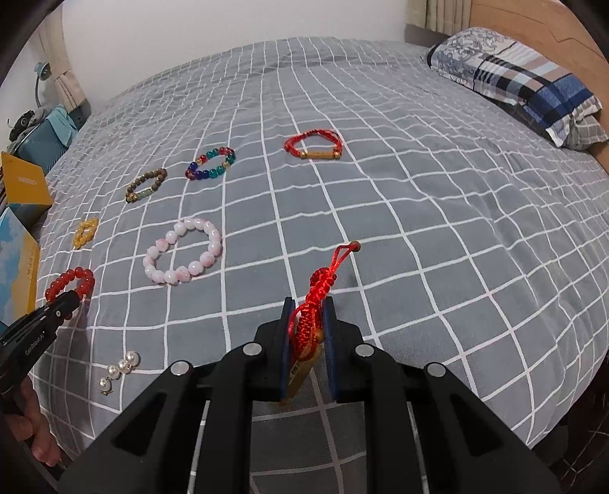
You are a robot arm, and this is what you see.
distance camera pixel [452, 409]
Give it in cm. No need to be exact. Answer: The camera is 4cm from pixel [452, 409].
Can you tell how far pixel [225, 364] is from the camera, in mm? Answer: The camera is 62mm from pixel [225, 364].
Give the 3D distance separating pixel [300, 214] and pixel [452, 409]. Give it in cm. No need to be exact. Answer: Best guess: 18cm.
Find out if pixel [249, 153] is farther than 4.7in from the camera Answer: Yes.
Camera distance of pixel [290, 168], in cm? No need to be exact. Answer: Approximately 24cm.
